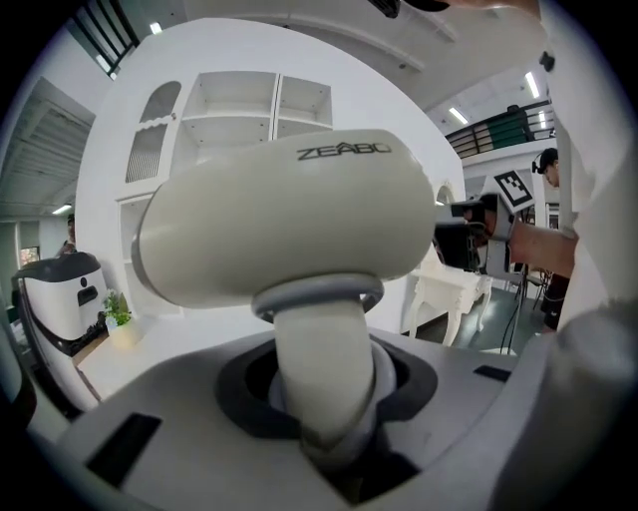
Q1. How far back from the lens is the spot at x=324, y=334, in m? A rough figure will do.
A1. Estimated at 0.07 metres.

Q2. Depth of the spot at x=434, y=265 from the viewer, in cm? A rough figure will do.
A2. Roughly 102 centimetres.

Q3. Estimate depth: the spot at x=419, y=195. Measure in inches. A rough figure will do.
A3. Around 2 inches.

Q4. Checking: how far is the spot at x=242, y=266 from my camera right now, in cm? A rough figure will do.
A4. 6 centimetres from the camera.

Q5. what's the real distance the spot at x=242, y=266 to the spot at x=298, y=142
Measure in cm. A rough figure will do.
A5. Best guess: 6 centimetres.

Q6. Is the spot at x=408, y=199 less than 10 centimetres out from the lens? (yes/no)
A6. Yes.

